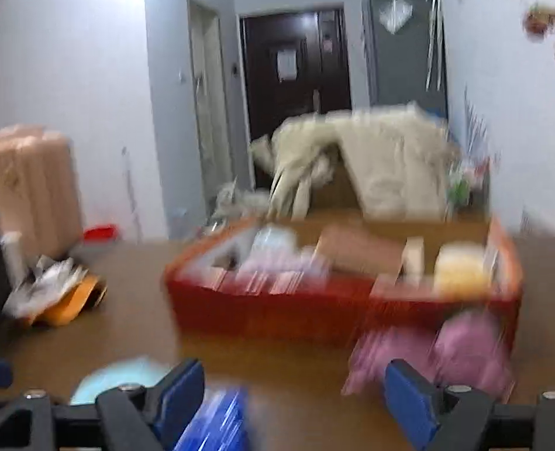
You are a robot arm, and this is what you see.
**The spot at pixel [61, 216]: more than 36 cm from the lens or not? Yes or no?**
Yes.

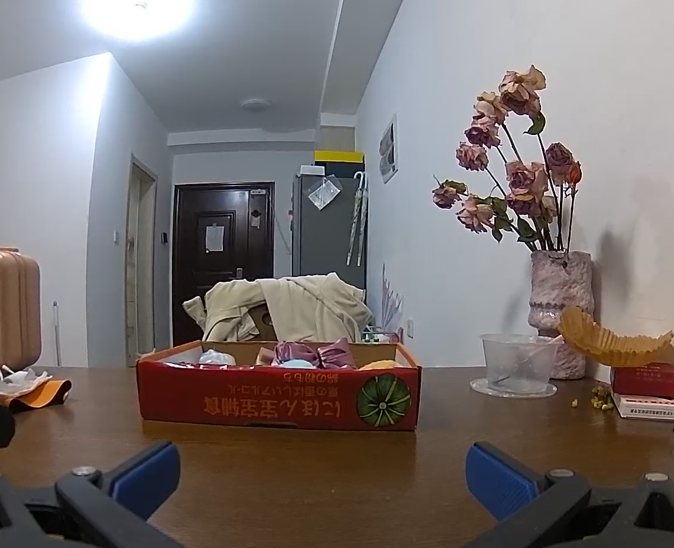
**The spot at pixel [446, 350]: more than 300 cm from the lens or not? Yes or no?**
No.

